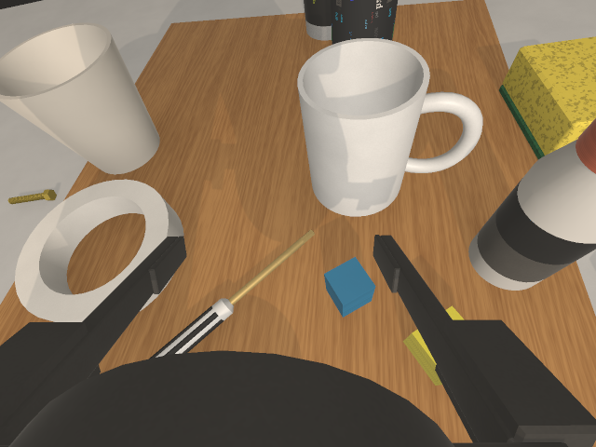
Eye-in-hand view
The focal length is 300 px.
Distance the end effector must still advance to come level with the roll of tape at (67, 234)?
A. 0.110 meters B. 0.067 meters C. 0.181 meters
B
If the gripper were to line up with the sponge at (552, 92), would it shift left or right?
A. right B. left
A
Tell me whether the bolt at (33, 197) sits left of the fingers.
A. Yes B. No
A
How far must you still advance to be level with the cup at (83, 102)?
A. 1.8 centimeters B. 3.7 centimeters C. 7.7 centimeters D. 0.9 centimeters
C
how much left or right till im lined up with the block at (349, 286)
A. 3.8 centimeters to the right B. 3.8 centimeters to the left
A
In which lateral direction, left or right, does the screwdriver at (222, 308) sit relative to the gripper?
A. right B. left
B
